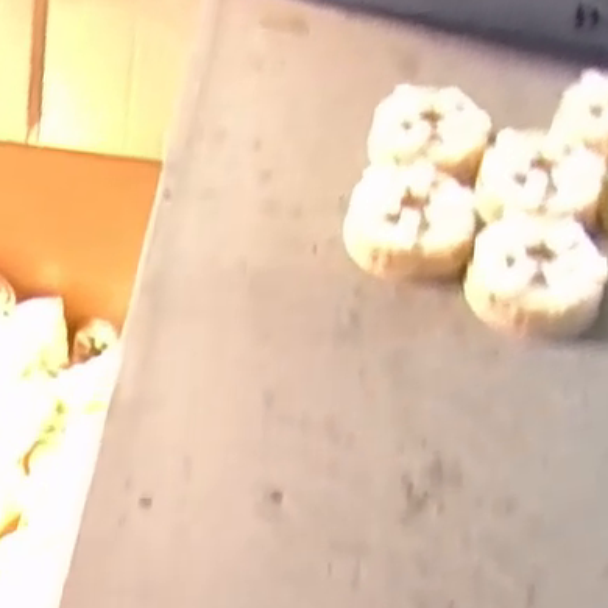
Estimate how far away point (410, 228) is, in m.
0.498
